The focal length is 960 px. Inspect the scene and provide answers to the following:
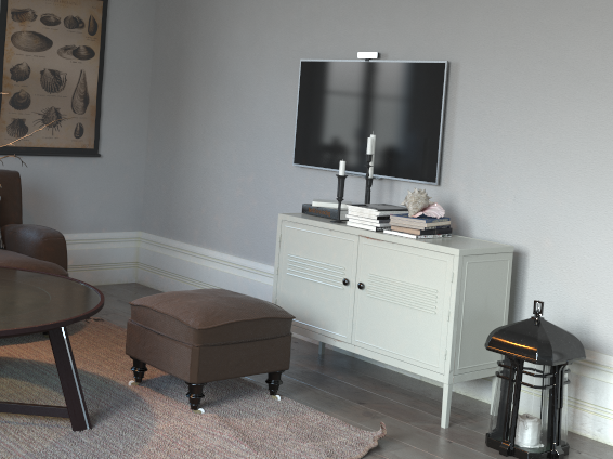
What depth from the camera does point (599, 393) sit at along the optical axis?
13.5ft

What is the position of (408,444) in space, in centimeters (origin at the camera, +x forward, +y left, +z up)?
(389, -40, -84)

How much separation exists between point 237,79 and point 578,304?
8.61 feet

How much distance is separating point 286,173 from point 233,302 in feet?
5.14

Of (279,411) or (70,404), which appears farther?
(279,411)

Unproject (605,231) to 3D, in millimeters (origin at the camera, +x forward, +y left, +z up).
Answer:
(4114, -1256, -3)

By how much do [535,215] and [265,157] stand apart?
1.89 m

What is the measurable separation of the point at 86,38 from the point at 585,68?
11.1ft

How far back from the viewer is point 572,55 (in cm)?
419

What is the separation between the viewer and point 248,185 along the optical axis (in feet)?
19.2

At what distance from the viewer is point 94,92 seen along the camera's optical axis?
6284mm

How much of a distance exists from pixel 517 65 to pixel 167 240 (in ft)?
9.65

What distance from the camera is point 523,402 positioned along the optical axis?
3.84 meters

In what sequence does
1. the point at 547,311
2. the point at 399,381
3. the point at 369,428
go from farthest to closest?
the point at 399,381 → the point at 547,311 → the point at 369,428

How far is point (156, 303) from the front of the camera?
4137 millimetres

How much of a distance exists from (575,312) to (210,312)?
157 centimetres

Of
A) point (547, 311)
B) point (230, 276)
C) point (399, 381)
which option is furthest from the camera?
point (230, 276)

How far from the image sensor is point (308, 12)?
5.41 m

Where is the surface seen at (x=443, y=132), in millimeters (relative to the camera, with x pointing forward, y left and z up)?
(4726, -671, 477)

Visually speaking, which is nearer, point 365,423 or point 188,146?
point 365,423

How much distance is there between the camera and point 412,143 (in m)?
4.82

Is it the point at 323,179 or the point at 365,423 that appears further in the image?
the point at 323,179

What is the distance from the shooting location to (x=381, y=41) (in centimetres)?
500
